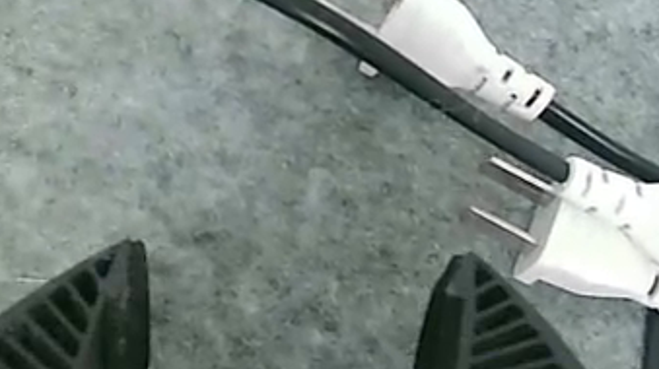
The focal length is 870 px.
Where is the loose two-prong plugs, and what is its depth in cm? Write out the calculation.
Position in the image: (444, 37)
Edge pixels: (415, 63), (467, 8)
Size in the image = √((467 - 415)² + (63 - 8)²) = 76 px
True size ≈ 1.5 cm
Distance from the camera = focal length · true size / size in the image = 870 · 1.5 / 76 = 17.2 cm
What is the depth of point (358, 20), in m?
0.197
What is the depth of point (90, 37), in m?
0.187
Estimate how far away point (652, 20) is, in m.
0.212
